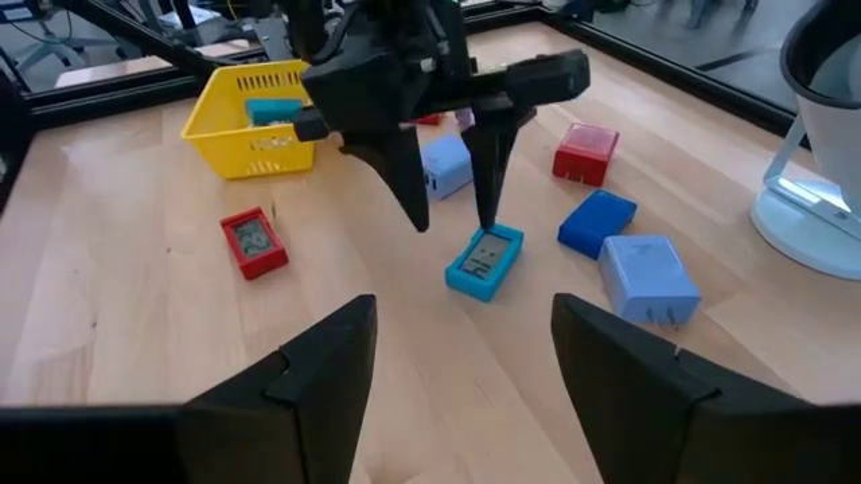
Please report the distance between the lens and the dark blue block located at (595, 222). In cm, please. Roughly 33.1 cm.
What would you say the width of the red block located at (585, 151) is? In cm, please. It's about 4.5 cm across.
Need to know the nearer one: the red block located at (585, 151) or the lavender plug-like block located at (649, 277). The lavender plug-like block is nearer.
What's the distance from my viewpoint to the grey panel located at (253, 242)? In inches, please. It's about 13.4 in away.
